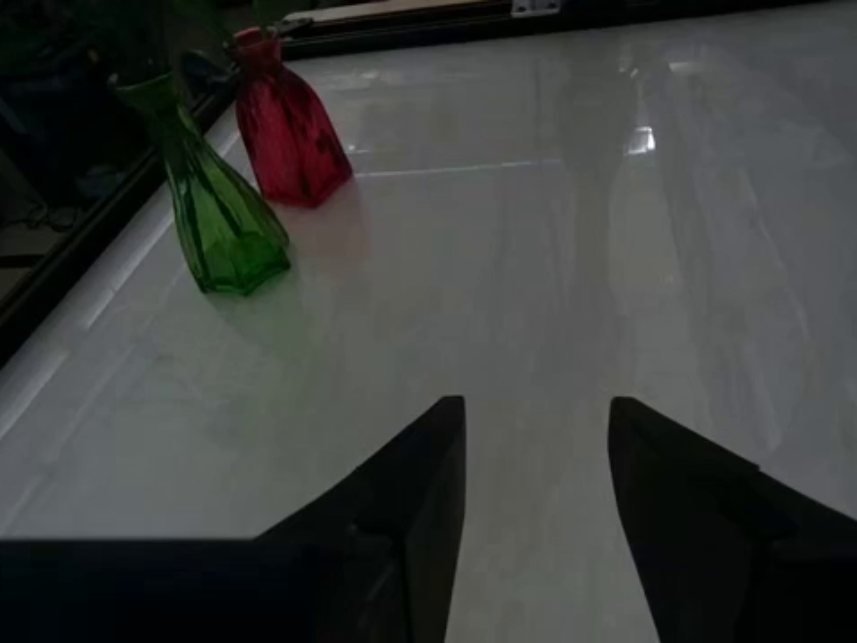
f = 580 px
the red vase at [299, 159] how wide
In inches, please. Answer: 2.2
which is deeper the green vase at [231, 233] or the red vase at [299, 159] Answer: red vase
